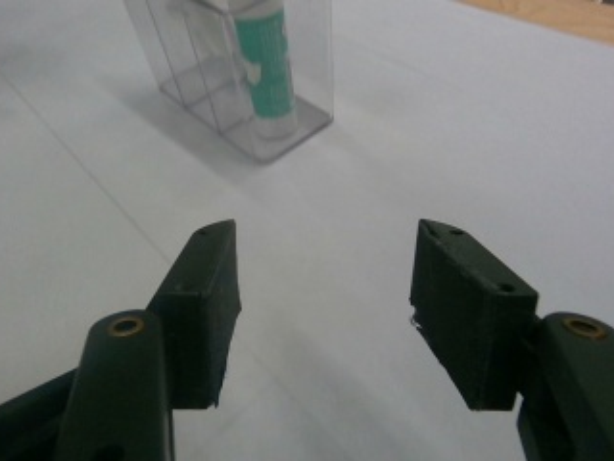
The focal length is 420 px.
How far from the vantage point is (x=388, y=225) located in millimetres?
203

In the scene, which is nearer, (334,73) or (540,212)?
(540,212)

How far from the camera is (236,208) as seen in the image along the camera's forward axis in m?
0.218

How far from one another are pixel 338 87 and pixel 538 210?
5.65 inches

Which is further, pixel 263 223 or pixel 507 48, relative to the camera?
pixel 507 48

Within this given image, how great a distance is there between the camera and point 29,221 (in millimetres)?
225

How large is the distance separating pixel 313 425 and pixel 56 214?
180mm

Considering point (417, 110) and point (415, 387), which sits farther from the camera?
point (417, 110)

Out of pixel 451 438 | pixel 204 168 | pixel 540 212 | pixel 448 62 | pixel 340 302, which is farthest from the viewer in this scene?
pixel 448 62

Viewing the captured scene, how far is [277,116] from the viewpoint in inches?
8.61

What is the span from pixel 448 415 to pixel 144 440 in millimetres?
130

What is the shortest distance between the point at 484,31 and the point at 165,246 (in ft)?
0.881

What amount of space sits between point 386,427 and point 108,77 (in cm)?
30.7

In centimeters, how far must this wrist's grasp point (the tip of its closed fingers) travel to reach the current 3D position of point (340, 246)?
8.6

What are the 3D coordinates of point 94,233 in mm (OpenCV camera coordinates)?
(-112, 2, 215)

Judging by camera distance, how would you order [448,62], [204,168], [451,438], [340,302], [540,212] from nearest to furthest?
1. [451,438]
2. [340,302]
3. [540,212]
4. [204,168]
5. [448,62]

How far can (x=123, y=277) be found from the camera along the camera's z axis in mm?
196

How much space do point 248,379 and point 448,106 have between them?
7.67 inches

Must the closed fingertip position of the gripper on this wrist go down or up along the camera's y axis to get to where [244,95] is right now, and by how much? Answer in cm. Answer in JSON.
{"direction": "up", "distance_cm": 7.1}

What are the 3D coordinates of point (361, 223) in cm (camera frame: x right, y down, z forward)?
(2.6, -0.3, 20.5)

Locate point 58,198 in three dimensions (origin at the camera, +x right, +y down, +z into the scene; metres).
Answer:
(-0.144, -0.018, 0.234)

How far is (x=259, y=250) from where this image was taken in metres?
0.199

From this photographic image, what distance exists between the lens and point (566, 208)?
202 millimetres

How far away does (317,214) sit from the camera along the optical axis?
0.211 m

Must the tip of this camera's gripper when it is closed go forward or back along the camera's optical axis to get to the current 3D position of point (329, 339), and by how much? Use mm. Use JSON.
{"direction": "forward", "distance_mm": 57}

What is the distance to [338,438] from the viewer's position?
0.482 ft

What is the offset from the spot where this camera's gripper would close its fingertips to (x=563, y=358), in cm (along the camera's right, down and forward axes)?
(3.3, 1.2, -5.1)
